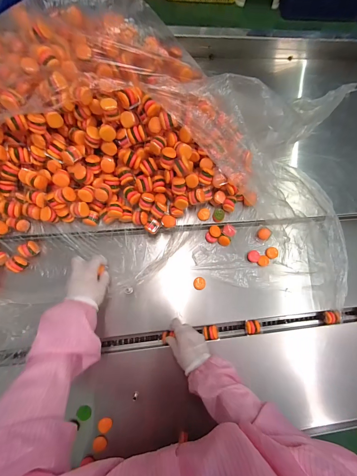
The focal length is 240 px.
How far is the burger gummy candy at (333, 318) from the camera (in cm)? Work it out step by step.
Opposite edges: (323, 317), (341, 317)
Actual span ≈ 4.4 cm
Apparent span = 341 − 323 = 18 px
Distance from the camera = focal length × actual span ÷ apparent span = 240 × 4.4 ÷ 18 = 58.7 cm
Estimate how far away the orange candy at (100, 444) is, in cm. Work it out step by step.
Opposite edges: (98, 435), (98, 453)
Actual span ≈ 3.6 cm
Apparent span = 453 − 435 = 18 px
Distance from the camera = focal length × actual span ÷ apparent span = 240 × 3.6 ÷ 18 = 48.0 cm
